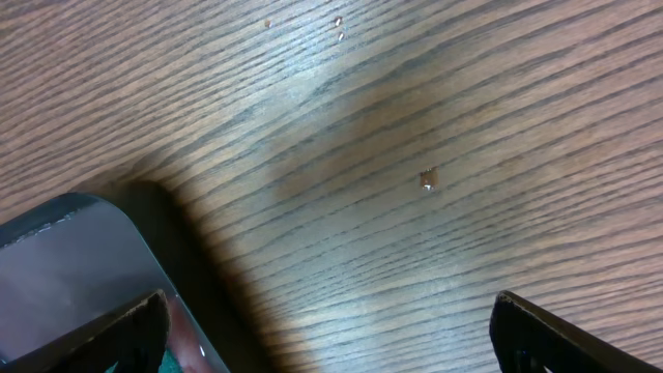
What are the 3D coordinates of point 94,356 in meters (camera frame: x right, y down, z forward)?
(-0.047, 0.034, 0.067)

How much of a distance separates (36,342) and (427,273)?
0.839ft

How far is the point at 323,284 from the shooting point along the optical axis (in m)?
0.20

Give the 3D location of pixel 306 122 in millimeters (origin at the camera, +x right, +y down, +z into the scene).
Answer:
(-11, -31, 168)

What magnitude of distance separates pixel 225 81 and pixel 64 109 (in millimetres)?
89

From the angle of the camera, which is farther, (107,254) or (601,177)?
(107,254)

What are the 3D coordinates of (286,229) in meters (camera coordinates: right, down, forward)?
(-0.023, 0.025, 0.186)

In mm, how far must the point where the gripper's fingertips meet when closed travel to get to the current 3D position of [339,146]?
94

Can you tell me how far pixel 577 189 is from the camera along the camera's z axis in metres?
0.17

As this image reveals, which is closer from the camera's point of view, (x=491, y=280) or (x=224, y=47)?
(x=224, y=47)

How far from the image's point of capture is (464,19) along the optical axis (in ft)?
0.49

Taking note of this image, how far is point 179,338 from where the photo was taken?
21.1 centimetres

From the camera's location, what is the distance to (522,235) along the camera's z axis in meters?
0.18

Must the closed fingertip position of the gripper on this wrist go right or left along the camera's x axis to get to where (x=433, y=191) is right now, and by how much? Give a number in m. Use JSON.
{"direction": "right", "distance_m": 0.055}

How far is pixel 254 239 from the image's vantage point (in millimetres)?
190

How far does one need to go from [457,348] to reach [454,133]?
0.13 metres

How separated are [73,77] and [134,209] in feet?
0.26

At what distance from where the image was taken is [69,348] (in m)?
0.06

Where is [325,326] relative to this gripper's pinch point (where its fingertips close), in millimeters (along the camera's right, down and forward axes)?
(-1, 52, 110)

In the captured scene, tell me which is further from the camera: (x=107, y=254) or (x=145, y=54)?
(x=107, y=254)

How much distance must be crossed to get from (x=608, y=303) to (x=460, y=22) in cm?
17.4

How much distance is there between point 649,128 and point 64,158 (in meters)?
0.30

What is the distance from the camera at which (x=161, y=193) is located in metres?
0.18

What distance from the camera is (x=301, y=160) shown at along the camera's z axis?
174mm

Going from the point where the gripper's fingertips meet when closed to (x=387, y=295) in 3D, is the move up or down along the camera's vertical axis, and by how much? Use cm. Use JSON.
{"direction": "down", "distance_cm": 2.9}
